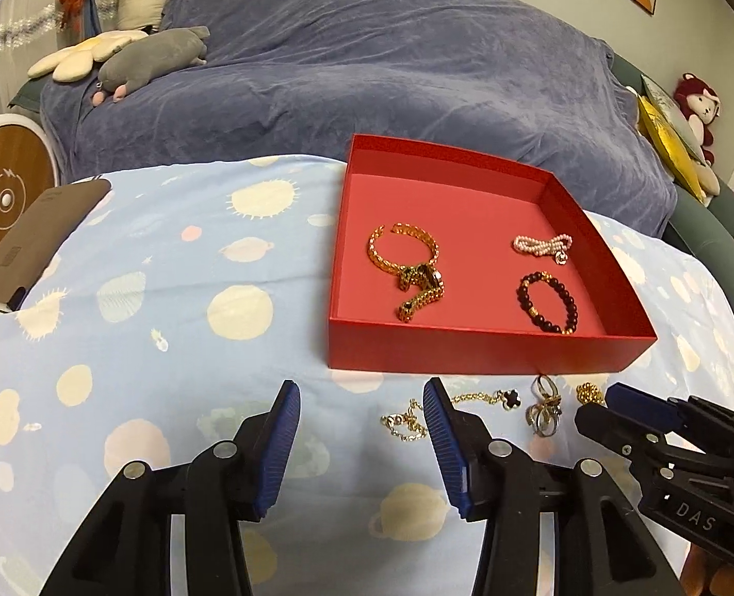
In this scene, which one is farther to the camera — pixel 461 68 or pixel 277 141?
pixel 461 68

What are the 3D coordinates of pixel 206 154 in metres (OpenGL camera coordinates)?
(-0.414, 0.376, -0.696)

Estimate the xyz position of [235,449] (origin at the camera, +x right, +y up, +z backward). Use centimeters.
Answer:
(-3.5, -4.0, -7.3)

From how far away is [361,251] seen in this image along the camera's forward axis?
25.1 centimetres

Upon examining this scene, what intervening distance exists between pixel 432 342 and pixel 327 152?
0.681 meters

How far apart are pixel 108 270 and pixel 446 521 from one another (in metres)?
0.307

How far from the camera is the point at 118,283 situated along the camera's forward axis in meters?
0.200

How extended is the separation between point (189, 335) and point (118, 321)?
2.58 inches

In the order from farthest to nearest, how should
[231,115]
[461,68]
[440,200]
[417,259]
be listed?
[461,68] → [231,115] → [440,200] → [417,259]

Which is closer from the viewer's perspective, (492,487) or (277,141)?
(492,487)

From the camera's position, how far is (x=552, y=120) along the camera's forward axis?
0.749 metres

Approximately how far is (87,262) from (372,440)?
0.944 ft

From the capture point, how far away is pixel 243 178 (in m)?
0.307

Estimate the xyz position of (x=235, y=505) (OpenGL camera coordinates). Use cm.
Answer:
(-3.1, -4.9, -6.0)

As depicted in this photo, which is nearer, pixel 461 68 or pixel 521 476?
pixel 521 476

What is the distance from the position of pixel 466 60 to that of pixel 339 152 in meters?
0.645

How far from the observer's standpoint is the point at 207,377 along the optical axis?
0.167m

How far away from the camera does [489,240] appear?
11.22 inches

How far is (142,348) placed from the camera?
0.561ft

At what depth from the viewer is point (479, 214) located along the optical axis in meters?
0.312

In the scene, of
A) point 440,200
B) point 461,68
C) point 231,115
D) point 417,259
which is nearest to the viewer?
point 417,259

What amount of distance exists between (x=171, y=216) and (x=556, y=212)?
0.407 metres

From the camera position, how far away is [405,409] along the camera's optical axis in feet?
0.566
